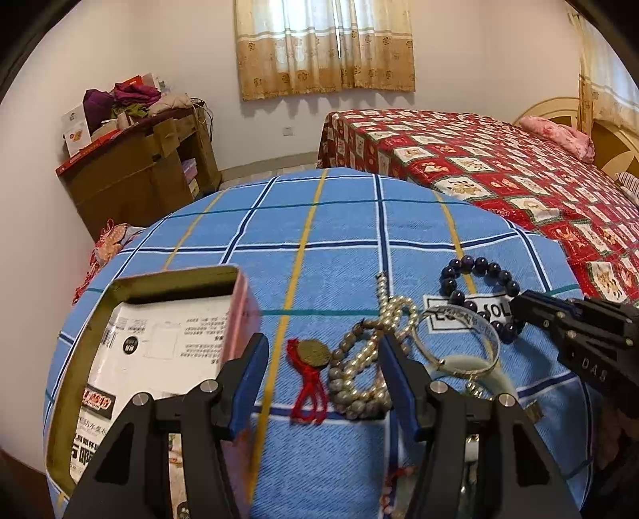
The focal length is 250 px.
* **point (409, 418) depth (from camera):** 0.065 meters
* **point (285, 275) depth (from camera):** 0.217 meters
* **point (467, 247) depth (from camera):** 0.210 meters
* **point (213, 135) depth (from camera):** 1.716 meters
